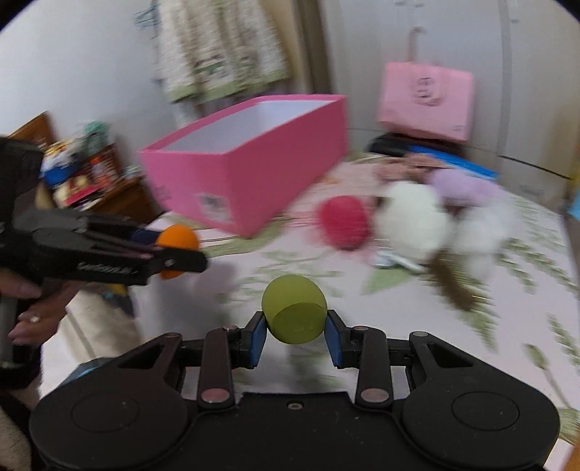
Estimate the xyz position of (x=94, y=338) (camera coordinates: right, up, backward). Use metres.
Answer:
(-0.510, -0.207, -0.532)

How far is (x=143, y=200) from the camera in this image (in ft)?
3.69

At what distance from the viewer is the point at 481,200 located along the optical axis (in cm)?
23.6

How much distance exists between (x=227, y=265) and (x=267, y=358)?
0.398 feet

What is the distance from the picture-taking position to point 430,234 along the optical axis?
0.21 metres

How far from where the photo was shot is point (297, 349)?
20.2 centimetres

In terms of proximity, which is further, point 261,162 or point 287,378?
point 261,162

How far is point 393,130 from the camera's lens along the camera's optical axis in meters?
0.83

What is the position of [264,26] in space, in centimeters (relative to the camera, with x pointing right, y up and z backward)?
(-13.0, 100.4, -85.2)

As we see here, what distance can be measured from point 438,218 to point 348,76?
3.174 feet

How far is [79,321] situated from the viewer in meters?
0.56

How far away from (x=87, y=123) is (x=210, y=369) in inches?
60.35

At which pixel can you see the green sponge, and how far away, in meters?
[294,312], 0.127 meters

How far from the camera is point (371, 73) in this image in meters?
0.83

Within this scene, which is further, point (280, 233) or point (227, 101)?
point (227, 101)

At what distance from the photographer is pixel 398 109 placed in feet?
2.53

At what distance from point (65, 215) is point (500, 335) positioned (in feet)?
1.26
